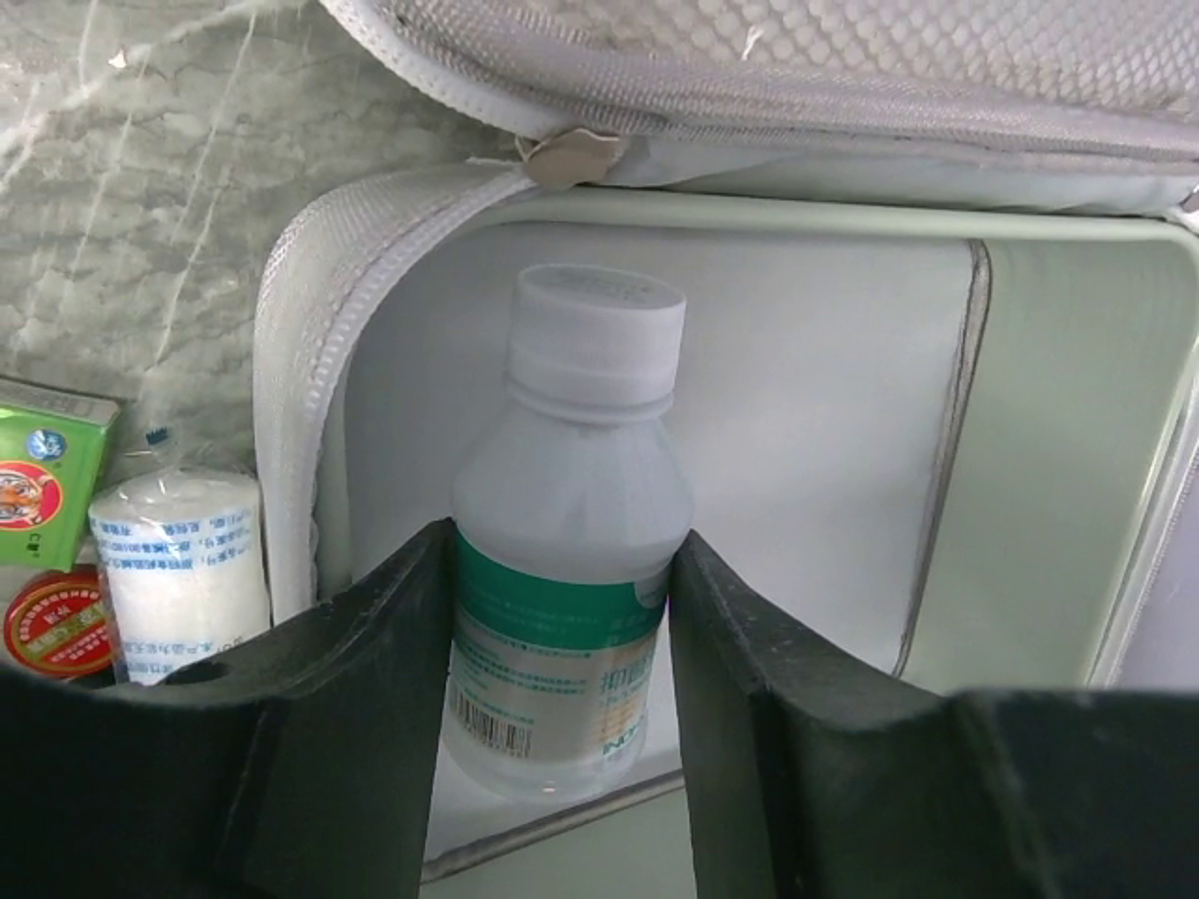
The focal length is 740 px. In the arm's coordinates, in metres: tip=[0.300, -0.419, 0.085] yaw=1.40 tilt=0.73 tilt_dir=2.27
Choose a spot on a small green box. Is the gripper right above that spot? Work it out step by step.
Small green box: at (51, 429)
Going straight down, the gripper lands at: (567, 541)
Offset right in the picture ~ -0.088 m
Offset up in the picture ~ 0.022 m
Picture right, in the arm's axes = (cos(yaw), sin(yaw)) = (cos(1.40), sin(1.40)) = (0.170, 0.985)
Picture up, in the arm's axes = (-sin(yaw), cos(yaw)) = (-0.985, 0.170)
Move = offset right * picture right + offset up * picture up = -0.088 * (0.170, 0.985) + 0.022 * (-0.985, 0.170) = (-0.037, -0.083) m
Target = tip + move = (0.300, -0.419) + (-0.037, -0.083) = (0.263, -0.502) m
Length of the move = sqrt((-0.037)**2 + (-0.083)**2) = 0.091 m
Lined up (within 0.02 m)? 0.091 >= 0.02, so no
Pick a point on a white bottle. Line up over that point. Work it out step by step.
White bottle: at (572, 497)
Going straight down, the gripper lands at: (567, 541)
Offset right in the picture ~ -0.011 m
Offset up in the picture ~ 0.021 m
Picture right, in the arm's axes = (cos(yaw), sin(yaw)) = (cos(1.40), sin(1.40)) = (0.170, 0.985)
Picture up, in the arm's axes = (-sin(yaw), cos(yaw)) = (-0.985, 0.170)
Move = offset right * picture right + offset up * picture up = -0.011 * (0.170, 0.985) + 0.021 * (-0.985, 0.170) = (-0.023, -0.007) m
Target = tip + move = (0.300, -0.419) + (-0.023, -0.007) = (0.277, -0.426) m
Length of the move = sqrt((-0.023)**2 + (-0.007)**2) = 0.024 m
Already lined up (within 0.02 m)? 0.024 >= 0.02, so no
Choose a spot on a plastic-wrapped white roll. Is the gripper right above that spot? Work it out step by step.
Plastic-wrapped white roll: at (177, 532)
Going straight down, the gripper lands at: (567, 541)
Offset right in the picture ~ -0.070 m
Offset up in the picture ~ 0.000 m
Picture right, in the arm's axes = (cos(yaw), sin(yaw)) = (cos(1.40), sin(1.40)) = (0.170, 0.985)
Picture up, in the arm's axes = (-sin(yaw), cos(yaw)) = (-0.985, 0.170)
Move = offset right * picture right + offset up * picture up = -0.070 * (0.170, 0.985) + 0.000 * (-0.985, 0.170) = (-0.012, -0.069) m
Target = tip + move = (0.300, -0.419) + (-0.012, -0.069) = (0.288, -0.488) m
Length of the move = sqrt((-0.012)**2 + (-0.069)**2) = 0.070 m
Lined up (within 0.02 m)? 0.070 >= 0.02, so no
